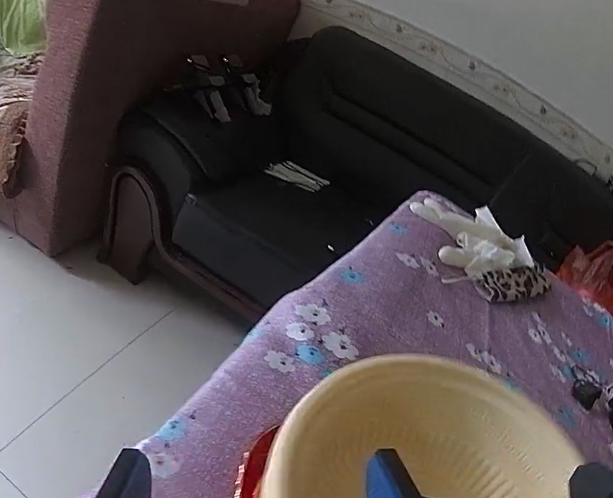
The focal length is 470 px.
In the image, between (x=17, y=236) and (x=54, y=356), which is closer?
(x=54, y=356)

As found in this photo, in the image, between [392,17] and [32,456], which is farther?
[392,17]

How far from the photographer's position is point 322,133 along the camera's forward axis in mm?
1508

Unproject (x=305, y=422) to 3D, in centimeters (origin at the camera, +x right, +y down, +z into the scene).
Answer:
(0.0, 6.0, 15.3)

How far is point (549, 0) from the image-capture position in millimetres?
1340

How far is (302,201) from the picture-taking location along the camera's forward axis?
1349mm

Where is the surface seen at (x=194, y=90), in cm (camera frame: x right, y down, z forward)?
(-29.7, -45.0, 121.4)

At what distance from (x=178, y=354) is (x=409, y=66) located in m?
1.205

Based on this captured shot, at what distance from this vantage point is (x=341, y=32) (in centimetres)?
154.5

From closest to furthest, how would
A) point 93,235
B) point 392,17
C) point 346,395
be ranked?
point 346,395 → point 93,235 → point 392,17

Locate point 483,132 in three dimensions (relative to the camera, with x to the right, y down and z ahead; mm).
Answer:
(581, -400, 1425)

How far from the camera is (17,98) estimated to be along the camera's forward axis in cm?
122.9

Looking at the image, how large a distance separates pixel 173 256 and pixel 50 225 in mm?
396

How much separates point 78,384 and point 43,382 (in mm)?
95

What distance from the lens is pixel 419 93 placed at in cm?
146.3

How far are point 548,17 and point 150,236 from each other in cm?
156.6

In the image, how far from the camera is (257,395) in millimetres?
273

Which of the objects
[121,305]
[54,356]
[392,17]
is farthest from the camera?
[392,17]

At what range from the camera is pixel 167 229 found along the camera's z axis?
4.176ft

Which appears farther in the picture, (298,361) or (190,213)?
(190,213)

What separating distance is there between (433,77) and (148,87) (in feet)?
3.074

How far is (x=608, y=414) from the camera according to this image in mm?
444

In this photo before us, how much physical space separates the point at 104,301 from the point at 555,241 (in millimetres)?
1408
